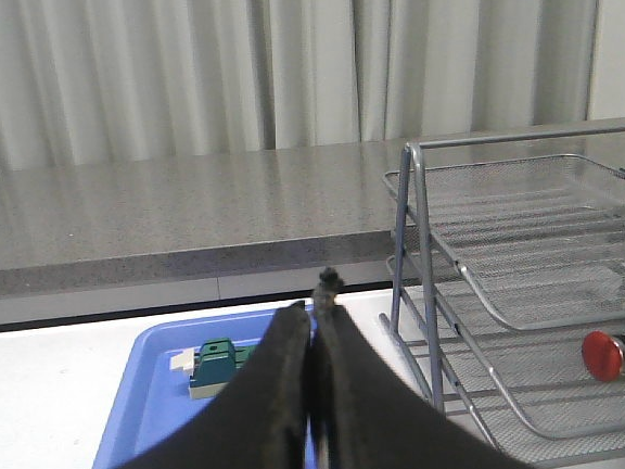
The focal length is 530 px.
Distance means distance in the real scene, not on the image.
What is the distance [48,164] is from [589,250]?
124.6cm

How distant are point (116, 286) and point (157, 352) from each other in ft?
0.47

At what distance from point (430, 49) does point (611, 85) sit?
0.48 meters

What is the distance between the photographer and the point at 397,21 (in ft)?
4.10

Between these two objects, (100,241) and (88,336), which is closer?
(88,336)

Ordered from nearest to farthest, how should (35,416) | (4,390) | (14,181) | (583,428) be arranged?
(583,428)
(35,416)
(4,390)
(14,181)

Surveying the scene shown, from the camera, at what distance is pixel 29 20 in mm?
1195

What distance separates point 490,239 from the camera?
57.6cm

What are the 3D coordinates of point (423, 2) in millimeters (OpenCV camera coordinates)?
(271, -564, 1288)

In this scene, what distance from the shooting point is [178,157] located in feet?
4.31

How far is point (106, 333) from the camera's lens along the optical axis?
730mm

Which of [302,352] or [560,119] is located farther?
[560,119]

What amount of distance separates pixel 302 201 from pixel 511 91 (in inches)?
30.86

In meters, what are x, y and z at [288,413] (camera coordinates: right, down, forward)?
(-0.003, 0.025, 0.077)

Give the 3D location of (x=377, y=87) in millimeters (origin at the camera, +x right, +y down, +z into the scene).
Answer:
(160, -364, 1309)

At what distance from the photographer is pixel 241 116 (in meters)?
1.32

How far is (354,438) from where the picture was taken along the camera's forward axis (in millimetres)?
69

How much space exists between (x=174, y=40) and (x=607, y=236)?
3.372 ft

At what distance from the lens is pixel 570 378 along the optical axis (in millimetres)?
557

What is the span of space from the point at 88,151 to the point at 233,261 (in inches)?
29.56

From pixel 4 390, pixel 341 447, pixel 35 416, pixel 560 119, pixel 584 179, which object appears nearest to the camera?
pixel 341 447

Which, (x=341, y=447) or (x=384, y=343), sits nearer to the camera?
(x=341, y=447)

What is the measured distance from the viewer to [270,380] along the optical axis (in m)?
0.09
